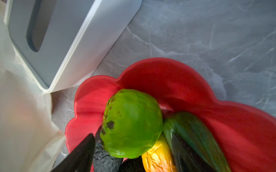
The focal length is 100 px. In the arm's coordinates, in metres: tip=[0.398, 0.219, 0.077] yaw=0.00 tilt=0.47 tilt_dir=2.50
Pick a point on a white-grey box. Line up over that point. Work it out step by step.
White-grey box: pixel (59, 44)
Where the gripper would land: (133, 138)
Gap right in the picture ≈ -0.091 m
Gap up in the picture ≈ 0.087 m
Picture right, in the arm's axes = (cos(yaw), sin(yaw)) = (cos(0.00), sin(0.00)) = (1.000, 0.000)
Picture up, in the arm's axes = (-sin(yaw), cos(yaw)) = (0.000, 1.000)
Move = gap right × picture right + gap up × picture up = -0.091 × (1.000, 0.000) + 0.087 × (0.000, 1.000) = (-0.091, 0.087) m
New position = tip + move = (0.398, 0.219) + (-0.091, 0.087) = (0.307, 0.306) m
Distance to move = √((-0.091)² + 0.087²) = 0.126 m
Lined up before the move (within 0.02 m)? 0.126 ≥ 0.02, so no
